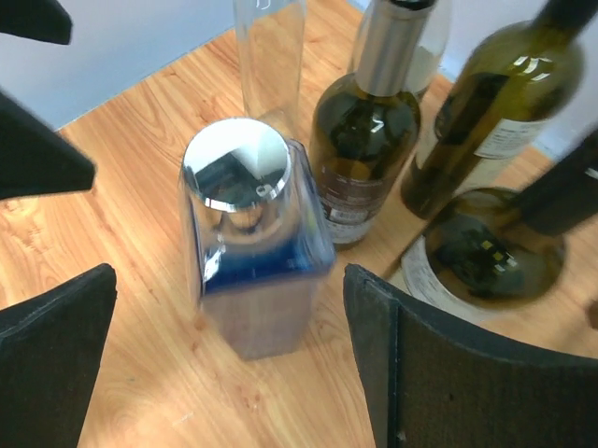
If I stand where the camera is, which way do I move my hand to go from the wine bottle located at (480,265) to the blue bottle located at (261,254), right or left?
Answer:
left
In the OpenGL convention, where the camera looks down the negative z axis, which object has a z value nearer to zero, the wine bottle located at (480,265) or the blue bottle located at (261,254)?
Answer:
the blue bottle
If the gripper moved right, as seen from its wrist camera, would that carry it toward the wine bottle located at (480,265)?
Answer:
yes
